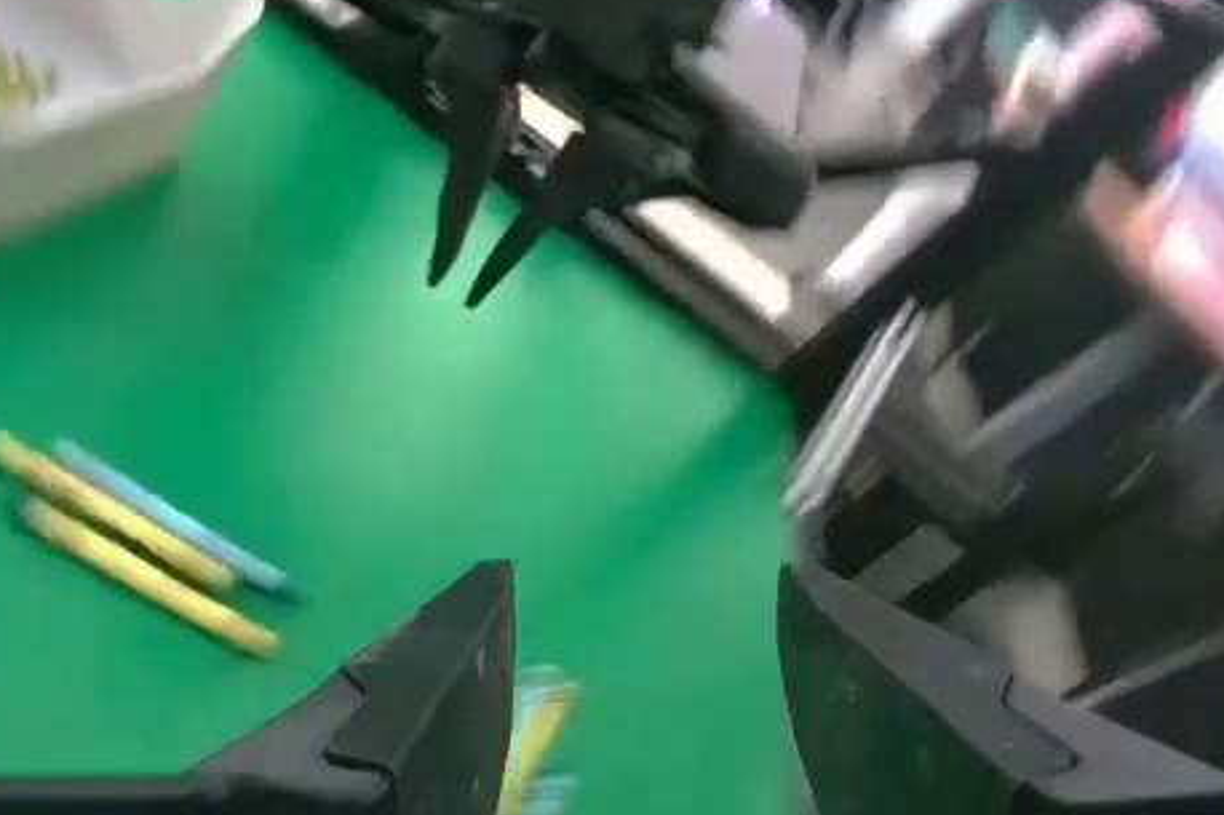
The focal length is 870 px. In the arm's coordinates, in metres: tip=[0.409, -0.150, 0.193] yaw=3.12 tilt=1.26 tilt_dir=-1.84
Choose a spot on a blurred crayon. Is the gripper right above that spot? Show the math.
Blurred crayon: at (541, 738)
Spot straight below the gripper: below the picture
Gap right in the picture: about 0.113 m
Gap up in the picture: about 0.097 m
Picture right, in the arm's axes = (cos(yaw), sin(yaw)) = (cos(3.12), sin(3.12)) = (-1.000, 0.022)
Picture up, in the arm's axes = (-sin(yaw), cos(yaw)) = (-0.022, -1.000)
Move = gap right * picture right + gap up * picture up = 0.113 * (-1.000, 0.022) + 0.097 * (-0.022, -1.000) = (-0.115, -0.095) m
Goal = tip + move = (0.409, -0.150) + (-0.115, -0.095) = (0.294, -0.245) m
Length of the move = sqrt((-0.115)^2 + (-0.095)^2) = 0.149 m
Lined up (within 0.02 m)? 0.149 >= 0.02, so no
